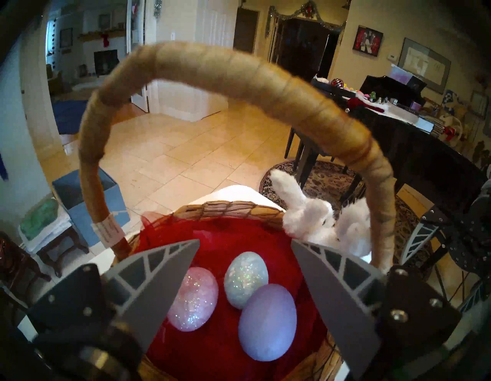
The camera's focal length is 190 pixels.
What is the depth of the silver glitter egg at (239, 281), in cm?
16.1
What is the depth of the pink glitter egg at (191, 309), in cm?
14.1
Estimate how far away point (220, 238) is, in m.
0.231
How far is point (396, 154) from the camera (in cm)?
79.7
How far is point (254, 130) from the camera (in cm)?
291.2
